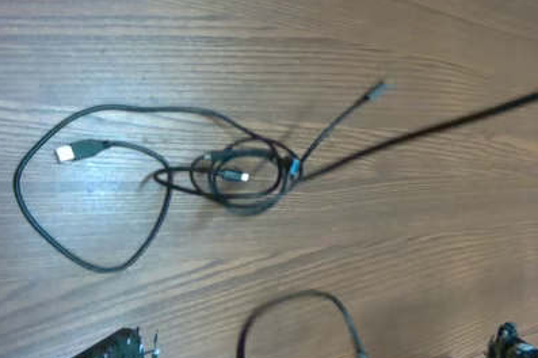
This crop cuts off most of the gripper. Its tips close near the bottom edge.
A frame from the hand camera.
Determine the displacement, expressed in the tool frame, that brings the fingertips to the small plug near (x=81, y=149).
Left: 0.233 m; down: 0.072 m; forward: 0.330 m
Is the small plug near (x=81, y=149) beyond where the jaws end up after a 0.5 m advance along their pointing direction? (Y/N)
N
